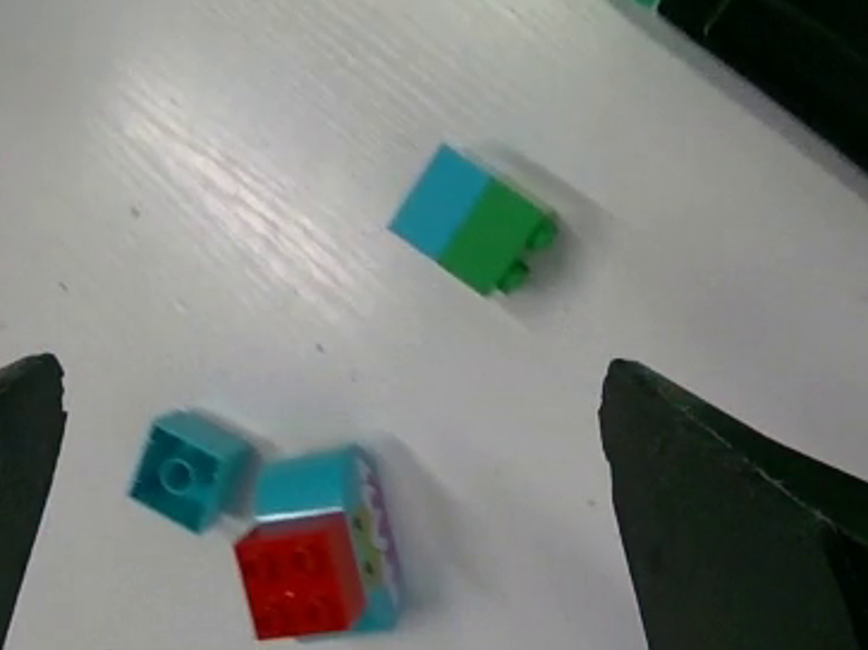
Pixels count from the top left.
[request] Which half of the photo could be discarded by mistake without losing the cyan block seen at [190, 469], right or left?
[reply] Right.
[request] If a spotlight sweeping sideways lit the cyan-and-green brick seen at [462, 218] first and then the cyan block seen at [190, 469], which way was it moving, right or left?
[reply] Left.
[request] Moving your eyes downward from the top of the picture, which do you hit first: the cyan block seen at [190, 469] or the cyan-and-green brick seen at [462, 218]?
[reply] The cyan-and-green brick.
